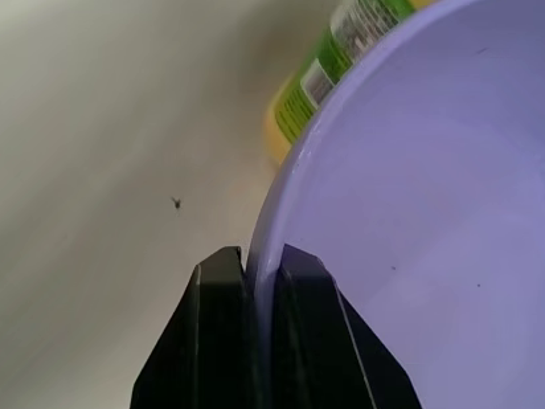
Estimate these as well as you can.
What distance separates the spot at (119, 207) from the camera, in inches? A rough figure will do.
About 8 in.

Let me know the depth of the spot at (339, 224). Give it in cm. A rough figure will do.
About 12 cm.

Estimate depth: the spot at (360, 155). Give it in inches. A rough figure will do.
About 5 in.

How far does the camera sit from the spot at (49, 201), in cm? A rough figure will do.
About 21 cm.

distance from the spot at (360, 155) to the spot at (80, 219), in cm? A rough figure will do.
About 13 cm.

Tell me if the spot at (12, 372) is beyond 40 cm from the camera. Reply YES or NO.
NO.

